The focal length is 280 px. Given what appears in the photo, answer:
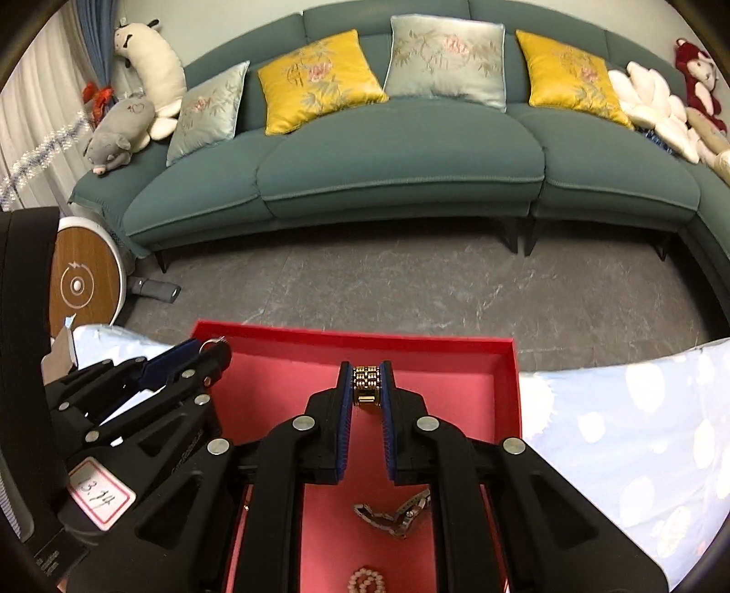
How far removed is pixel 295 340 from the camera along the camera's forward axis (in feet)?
0.631

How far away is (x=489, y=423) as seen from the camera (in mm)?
162

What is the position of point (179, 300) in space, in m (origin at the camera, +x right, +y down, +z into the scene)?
(-0.719, 0.020, 0.917)

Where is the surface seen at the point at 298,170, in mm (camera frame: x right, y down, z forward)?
(-157, -293, 601)

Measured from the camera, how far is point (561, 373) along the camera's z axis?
0.173 m

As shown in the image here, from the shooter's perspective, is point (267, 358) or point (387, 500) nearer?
point (387, 500)

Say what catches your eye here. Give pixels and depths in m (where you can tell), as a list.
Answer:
- gold link bracelet (366, 386)
- tray (356, 340): 0.176 m
- silver link bracelet (394, 519)

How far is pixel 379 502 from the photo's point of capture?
0.467 ft

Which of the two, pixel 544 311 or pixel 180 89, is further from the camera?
pixel 180 89

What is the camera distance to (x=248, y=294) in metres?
0.857

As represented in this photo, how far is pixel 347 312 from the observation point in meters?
0.739

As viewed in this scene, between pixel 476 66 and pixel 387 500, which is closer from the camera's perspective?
pixel 387 500

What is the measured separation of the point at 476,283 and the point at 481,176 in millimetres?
300

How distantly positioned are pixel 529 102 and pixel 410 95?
429mm

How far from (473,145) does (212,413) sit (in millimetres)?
638

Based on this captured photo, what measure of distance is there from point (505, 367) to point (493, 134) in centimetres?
59.2

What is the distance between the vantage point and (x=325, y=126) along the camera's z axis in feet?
2.248

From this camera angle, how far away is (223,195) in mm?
652
